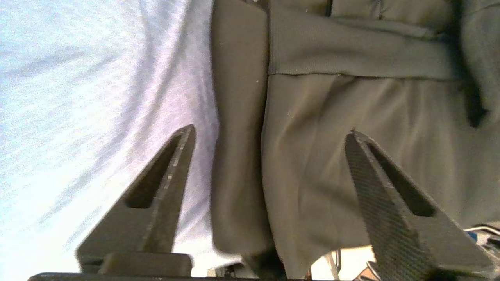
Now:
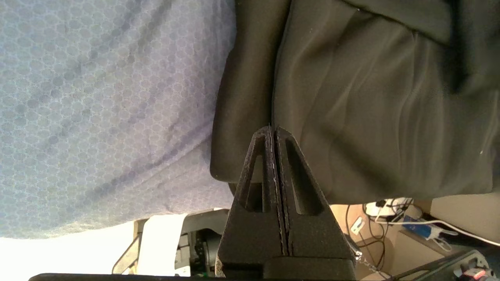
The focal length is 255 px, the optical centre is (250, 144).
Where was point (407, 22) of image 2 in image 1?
[391, 75]
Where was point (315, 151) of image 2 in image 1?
[315, 207]
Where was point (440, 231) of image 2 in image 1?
[488, 237]
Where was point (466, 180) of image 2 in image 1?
[490, 209]
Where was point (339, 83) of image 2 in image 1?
[328, 146]
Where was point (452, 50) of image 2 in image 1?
[451, 85]
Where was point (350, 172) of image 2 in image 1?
[356, 219]
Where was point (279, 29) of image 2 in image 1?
[259, 115]
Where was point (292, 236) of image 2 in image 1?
on the gripper
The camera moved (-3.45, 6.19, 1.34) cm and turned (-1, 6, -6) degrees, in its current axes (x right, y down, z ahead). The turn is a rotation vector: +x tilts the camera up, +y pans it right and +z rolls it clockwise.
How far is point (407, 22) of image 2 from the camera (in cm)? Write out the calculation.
In image 1: (391, 75)
Lens distortion: small
Corrected for the turn = (391, 75) rotated by (1, -6, 6) degrees = (365, 87)
Shift in y = 87 − 22 = 65 px
Pixels from centre = 87 − 144 = -57 px
Depth = (focal length × move down − pixels from centre × move ahead) / shift = (255 × 6.19 − (-57) × 1.34) / 65 = (1578.45 − (-76.38)) / 65 = 1654.83 / 65 = 25.5 cm
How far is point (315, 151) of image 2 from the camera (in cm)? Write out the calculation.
In image 1: (315, 207)
Lens distortion: small
Corrected for the turn = (315, 207) rotated by (1, -6, 6) degrees = (281, 206)
Shift in y = 206 − 151 = 55 px
Pixels from centre = 206 − 144 = 62 px
Depth = (focal length × move down − pixels from centre × move ahead) / shift = (255 × 6.19 − 62 × 1.34) / 55 = (1578.45 − 83.08) / 55 = 1495.37 / 55 = 27.2 cm
